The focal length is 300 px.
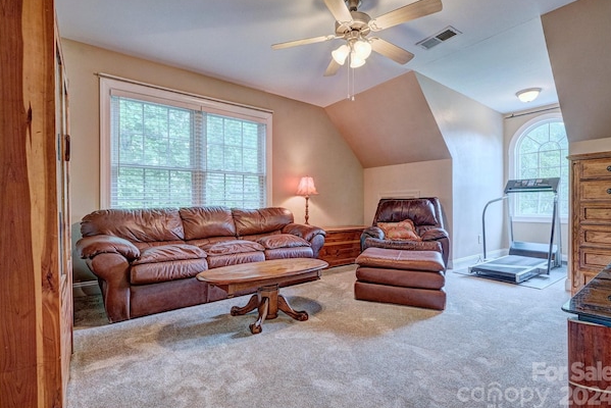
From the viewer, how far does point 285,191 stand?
4.88 meters

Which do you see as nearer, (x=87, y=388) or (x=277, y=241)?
(x=87, y=388)

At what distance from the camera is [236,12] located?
265cm

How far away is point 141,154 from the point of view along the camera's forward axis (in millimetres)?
3609

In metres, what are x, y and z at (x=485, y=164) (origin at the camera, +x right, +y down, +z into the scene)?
(3.13, -0.68, 5.13)

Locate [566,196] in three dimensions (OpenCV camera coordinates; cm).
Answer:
(424, -12, 475)

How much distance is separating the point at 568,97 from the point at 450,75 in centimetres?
133

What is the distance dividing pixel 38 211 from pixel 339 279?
129 inches

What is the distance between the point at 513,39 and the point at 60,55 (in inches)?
151

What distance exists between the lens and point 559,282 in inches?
142

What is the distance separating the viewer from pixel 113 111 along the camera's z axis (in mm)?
3424

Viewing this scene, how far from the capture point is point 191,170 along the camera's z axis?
3961mm

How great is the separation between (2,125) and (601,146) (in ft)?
16.0

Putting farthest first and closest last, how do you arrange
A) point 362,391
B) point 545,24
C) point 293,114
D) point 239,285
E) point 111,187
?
point 293,114
point 111,187
point 545,24
point 239,285
point 362,391

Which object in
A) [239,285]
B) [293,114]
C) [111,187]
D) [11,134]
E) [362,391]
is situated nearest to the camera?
[11,134]

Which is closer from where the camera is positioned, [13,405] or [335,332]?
[13,405]

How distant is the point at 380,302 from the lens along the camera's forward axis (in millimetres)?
2945

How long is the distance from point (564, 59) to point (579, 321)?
3.21 metres

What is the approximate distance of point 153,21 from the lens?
284cm

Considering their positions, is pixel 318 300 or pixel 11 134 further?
pixel 318 300

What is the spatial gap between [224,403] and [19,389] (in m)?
0.81

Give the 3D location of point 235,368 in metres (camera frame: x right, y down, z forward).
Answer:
(-0.42, 0.99, 1.80)

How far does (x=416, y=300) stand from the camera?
2.78 m
